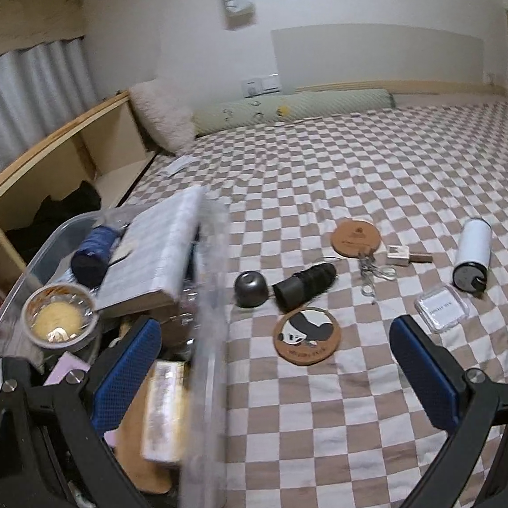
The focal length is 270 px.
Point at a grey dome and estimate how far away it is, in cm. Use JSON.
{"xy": [250, 289], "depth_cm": 42.6}
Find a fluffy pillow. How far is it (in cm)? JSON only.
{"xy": [162, 117], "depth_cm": 86.6}
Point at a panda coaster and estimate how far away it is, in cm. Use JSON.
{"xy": [307, 335], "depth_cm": 37.0}
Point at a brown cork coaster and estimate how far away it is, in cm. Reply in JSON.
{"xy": [356, 237], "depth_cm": 50.5}
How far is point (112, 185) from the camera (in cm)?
83.6
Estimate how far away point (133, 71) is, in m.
0.973
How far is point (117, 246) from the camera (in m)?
0.289
